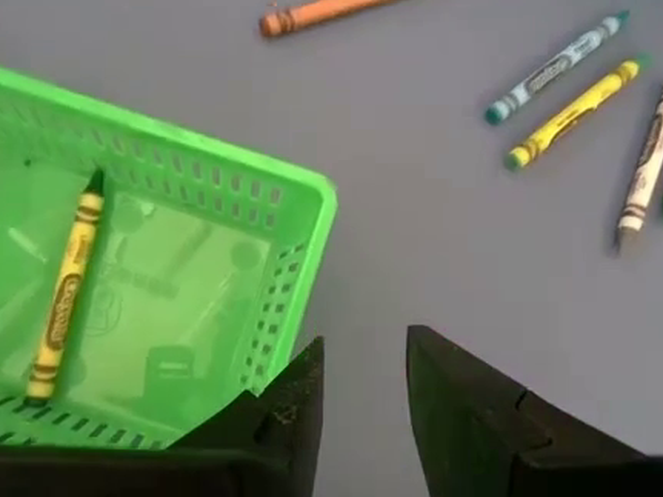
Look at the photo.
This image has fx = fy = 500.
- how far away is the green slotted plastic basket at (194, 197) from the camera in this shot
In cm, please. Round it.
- Estimated at 19 centimetres.
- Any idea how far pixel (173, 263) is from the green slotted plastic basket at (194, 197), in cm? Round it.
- Looks like 3 centimetres.
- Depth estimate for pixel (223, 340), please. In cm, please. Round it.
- About 20 centimetres from the camera.
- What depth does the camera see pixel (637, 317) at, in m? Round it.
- 0.23 metres from the camera.
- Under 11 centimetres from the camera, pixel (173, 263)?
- No.
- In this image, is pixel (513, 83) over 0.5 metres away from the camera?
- No.
